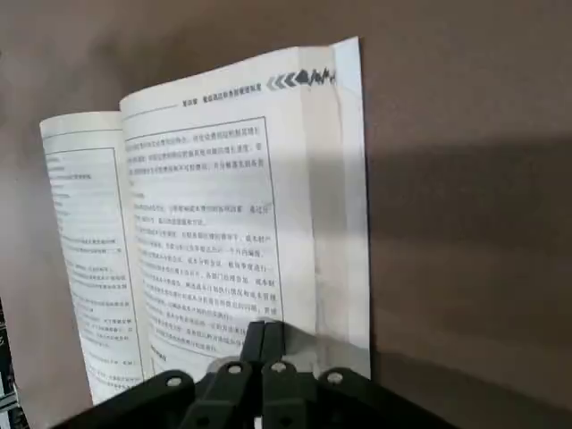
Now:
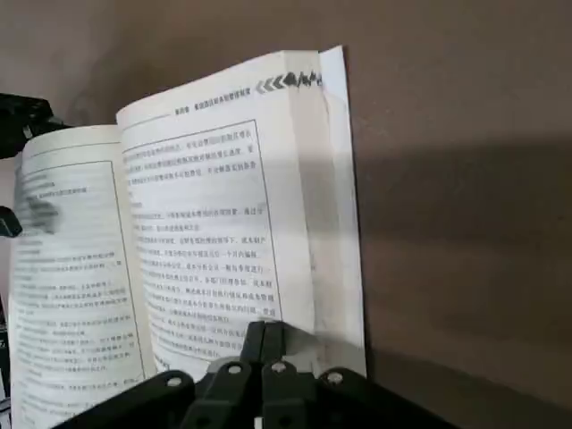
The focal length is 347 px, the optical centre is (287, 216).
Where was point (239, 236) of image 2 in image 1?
[243, 234]
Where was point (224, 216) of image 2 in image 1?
[229, 213]
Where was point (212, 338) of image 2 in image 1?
[211, 333]
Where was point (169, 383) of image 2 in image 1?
on the gripper
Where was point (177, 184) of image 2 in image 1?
[181, 176]
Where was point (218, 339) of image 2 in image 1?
[217, 334]
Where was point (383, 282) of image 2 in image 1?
[390, 283]
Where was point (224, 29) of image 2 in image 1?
[234, 19]
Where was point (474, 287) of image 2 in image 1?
[483, 292]
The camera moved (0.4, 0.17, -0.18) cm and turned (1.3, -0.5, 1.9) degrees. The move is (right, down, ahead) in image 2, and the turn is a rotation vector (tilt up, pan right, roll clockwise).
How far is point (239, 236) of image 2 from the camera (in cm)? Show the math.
Same point in image 1: (243, 234)
Lens distortion: small
Corrected for the turn = (243, 234) rotated by (-1.3, 0.5, -1.9) degrees = (247, 243)
Parallax in x = 247 - 239 = 8 px, too small to triangulate
Depth ~ 15.3 cm
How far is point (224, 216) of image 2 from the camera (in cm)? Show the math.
Same point in image 1: (229, 213)
Lens distortion: small
Corrected for the turn = (229, 213) rotated by (-1.3, 0.5, -1.9) degrees = (232, 223)
Parallax in x = 232 - 224 = 8 px, too small to triangulate
Depth ~ 15.6 cm
